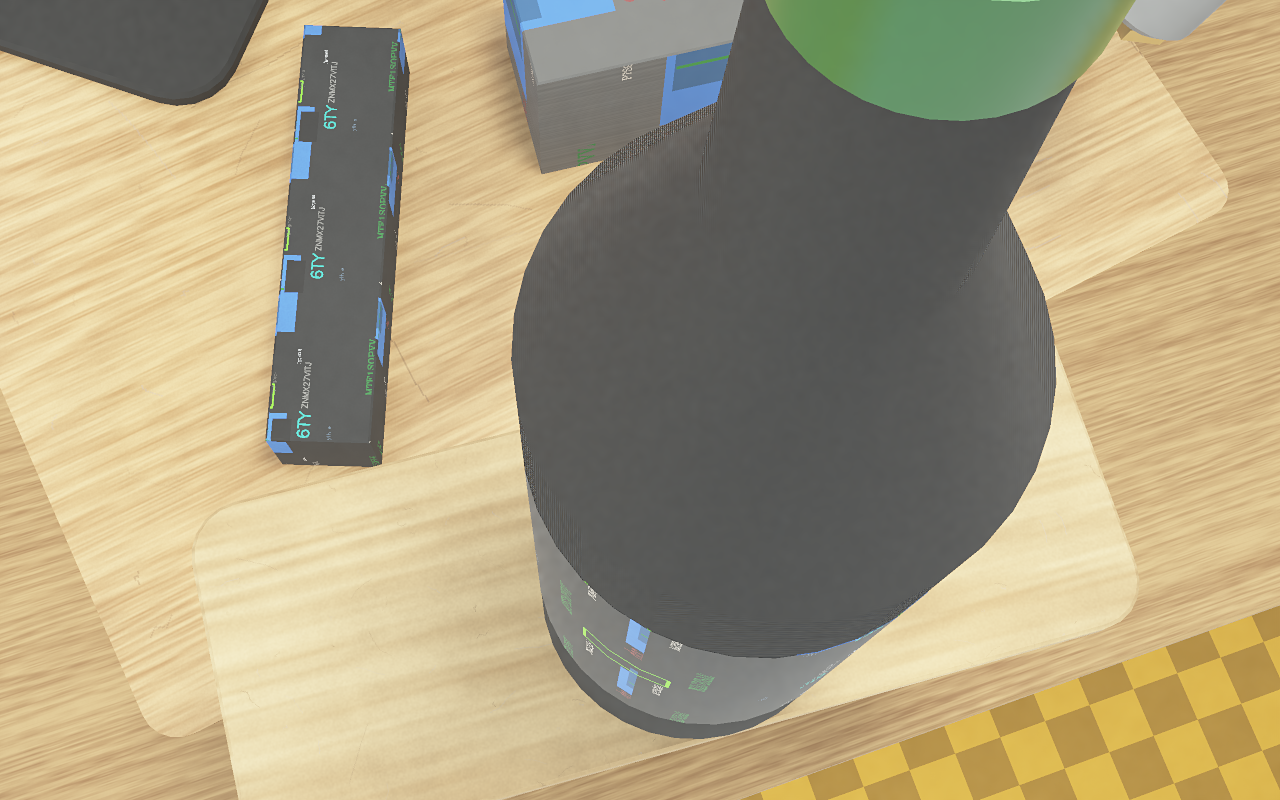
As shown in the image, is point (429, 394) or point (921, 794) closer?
point (429, 394)

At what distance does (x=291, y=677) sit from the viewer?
0.385 meters

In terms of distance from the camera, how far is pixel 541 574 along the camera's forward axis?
315 millimetres

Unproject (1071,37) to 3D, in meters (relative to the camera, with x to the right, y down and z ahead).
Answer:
(0.030, -0.025, 0.110)

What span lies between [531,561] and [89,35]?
16.36 inches

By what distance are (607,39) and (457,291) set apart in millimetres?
128

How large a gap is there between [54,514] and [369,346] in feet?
0.486

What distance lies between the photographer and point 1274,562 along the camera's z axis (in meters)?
0.650

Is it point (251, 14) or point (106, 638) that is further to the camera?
point (251, 14)

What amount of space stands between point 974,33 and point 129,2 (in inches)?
25.80

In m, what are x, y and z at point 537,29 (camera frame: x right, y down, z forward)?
(-0.040, -0.146, 0.616)

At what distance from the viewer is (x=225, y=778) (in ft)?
1.997

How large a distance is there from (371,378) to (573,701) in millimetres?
262

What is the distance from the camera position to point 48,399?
0.650 m

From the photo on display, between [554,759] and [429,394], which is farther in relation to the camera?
[429,394]

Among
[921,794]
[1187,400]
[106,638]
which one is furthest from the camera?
[921,794]

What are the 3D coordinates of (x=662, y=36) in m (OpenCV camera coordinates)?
(0.009, -0.143, 0.617)

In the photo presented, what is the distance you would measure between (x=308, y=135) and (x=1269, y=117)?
0.428 m

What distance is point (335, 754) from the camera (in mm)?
380

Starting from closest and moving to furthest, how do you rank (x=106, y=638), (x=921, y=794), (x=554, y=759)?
(x=554, y=759) < (x=106, y=638) < (x=921, y=794)

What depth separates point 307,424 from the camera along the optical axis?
61.1cm

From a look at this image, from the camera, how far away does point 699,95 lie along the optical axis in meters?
0.655

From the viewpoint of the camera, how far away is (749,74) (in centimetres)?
13.4
